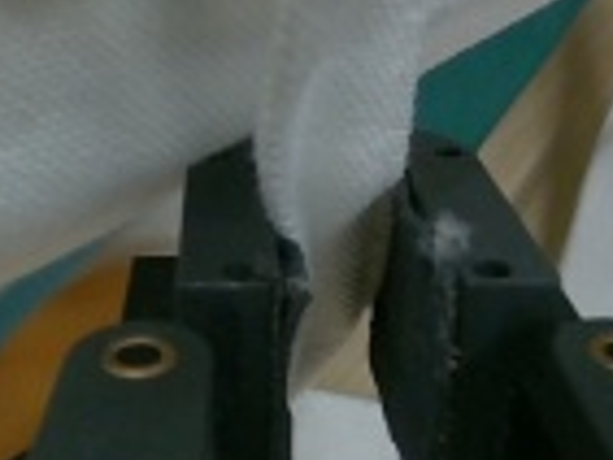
- Can you estimate how far the spot at [276, 384] is from the spot at [149, 418]?
Options: 4.6cm | 3.0cm | 7.1cm | 2.0cm
- 2.0cm
- camera to the spot at [389, 227] distance pls
Options: 9.8cm | 5.5cm
- 9.8cm
- Estimate the camera's range to the spot at [267, 405].
Options: 2.7cm | 8.2cm | 1.5cm | 4.7cm
- 8.2cm
